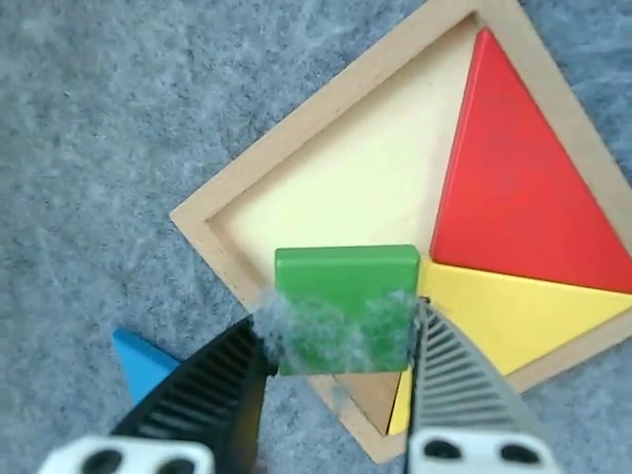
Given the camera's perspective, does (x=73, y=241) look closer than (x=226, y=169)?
No

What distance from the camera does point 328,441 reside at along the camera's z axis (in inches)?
7.08

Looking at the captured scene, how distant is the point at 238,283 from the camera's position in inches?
6.07

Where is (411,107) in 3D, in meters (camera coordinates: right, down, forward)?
(0.029, -0.039, 0.134)

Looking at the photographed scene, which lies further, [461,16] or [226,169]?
[226,169]

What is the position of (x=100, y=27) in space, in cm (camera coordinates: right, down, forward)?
(-6.7, -6.6, 14.0)

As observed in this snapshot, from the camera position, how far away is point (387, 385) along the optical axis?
159 millimetres

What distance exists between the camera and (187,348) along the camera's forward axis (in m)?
0.173

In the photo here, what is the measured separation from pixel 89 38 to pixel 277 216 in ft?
0.268

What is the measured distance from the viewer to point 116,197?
157 mm

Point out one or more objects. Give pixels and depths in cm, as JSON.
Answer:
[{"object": "tray", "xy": [326, 103], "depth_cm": 13.3}, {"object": "yellow triangle", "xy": [513, 315], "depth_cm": 14.4}]

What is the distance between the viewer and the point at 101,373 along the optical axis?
18.2 cm

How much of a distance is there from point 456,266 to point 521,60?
6.2 centimetres

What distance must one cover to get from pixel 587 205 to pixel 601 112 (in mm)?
28

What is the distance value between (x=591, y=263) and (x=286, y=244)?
3.75 inches

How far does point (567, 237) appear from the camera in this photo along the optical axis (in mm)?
134

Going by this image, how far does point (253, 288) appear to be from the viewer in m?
0.157
